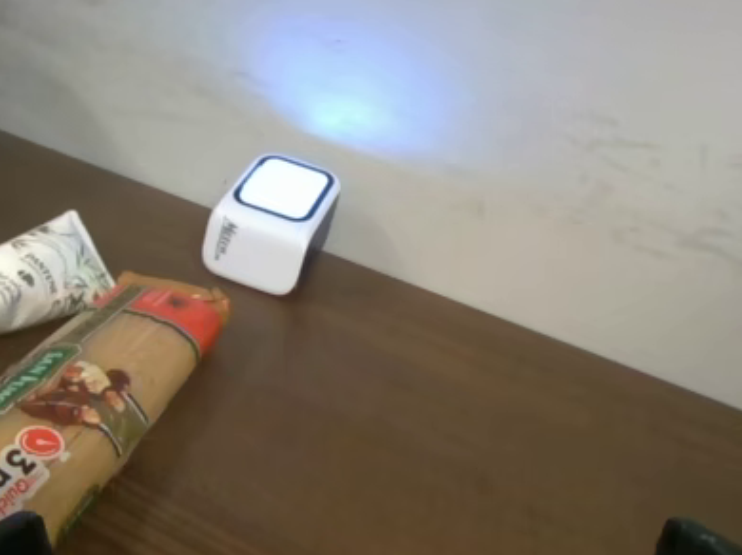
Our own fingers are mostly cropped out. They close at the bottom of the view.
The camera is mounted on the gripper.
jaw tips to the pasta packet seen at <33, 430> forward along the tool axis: 17.0 centimeters
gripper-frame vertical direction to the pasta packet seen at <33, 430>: down
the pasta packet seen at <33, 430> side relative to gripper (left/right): left
